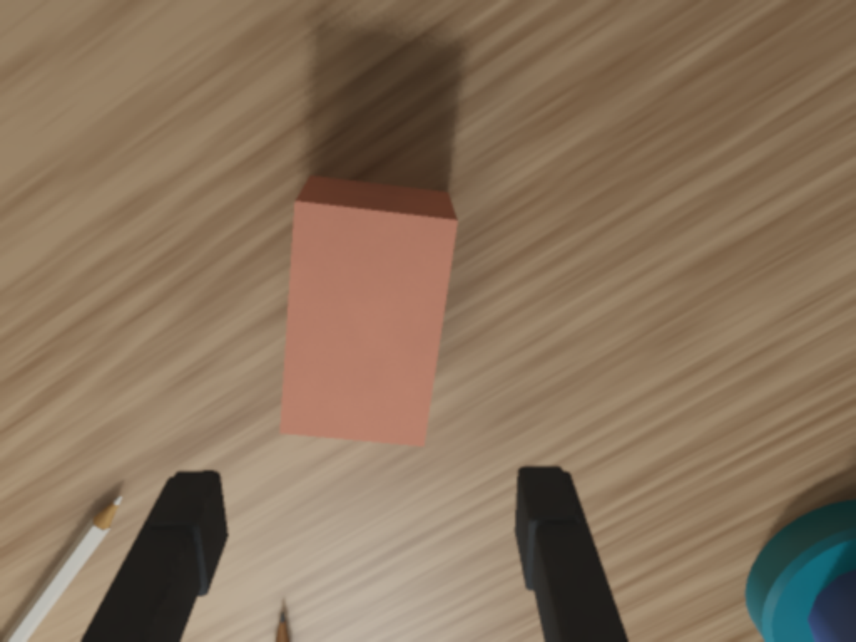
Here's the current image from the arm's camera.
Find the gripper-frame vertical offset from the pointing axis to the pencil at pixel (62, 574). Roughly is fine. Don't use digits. down by thirteen centimetres
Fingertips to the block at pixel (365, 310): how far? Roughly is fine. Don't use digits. nine centimetres
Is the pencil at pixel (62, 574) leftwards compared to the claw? yes
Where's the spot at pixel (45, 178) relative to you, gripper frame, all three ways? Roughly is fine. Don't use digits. left by twelve centimetres / up by four centimetres / forward by thirteen centimetres
